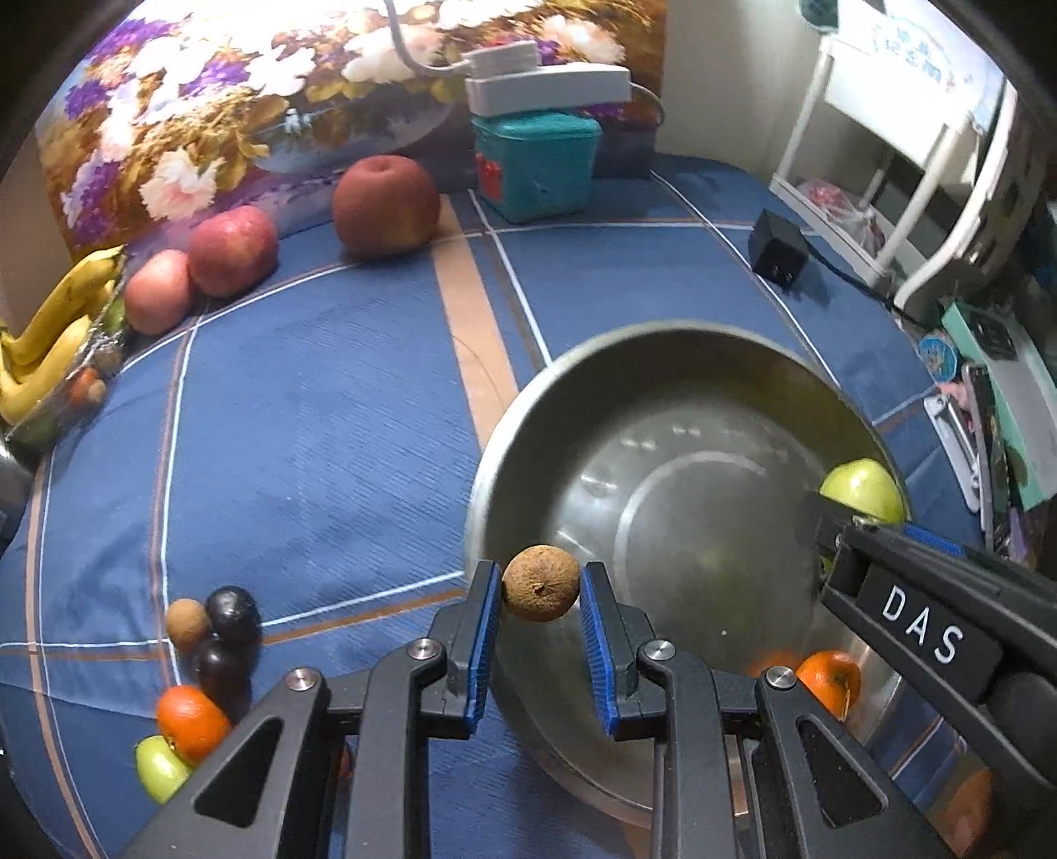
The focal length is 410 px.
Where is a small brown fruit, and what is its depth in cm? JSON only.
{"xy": [541, 579], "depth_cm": 11.0}
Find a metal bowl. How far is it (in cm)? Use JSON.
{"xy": [666, 451], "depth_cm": 19.2}
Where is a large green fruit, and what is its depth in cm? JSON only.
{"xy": [860, 484], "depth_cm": 11.1}
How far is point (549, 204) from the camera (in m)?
0.259
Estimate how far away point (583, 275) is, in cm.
24.2
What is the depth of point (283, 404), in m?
0.190
